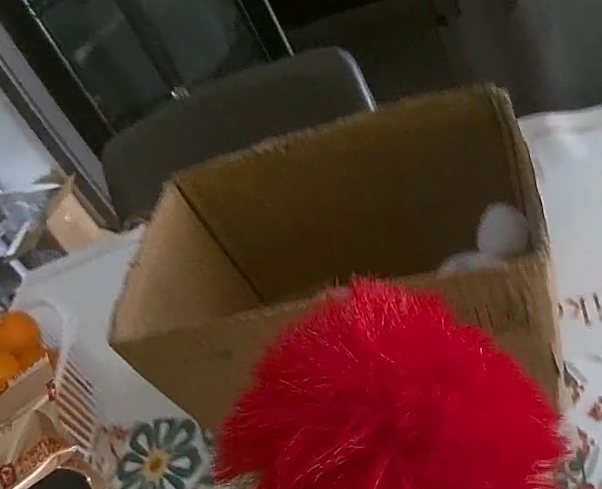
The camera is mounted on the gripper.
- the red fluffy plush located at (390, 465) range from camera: 7 centimetres
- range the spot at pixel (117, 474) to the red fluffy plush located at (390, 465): 41 centimetres
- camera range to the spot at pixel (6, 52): 144 centimetres
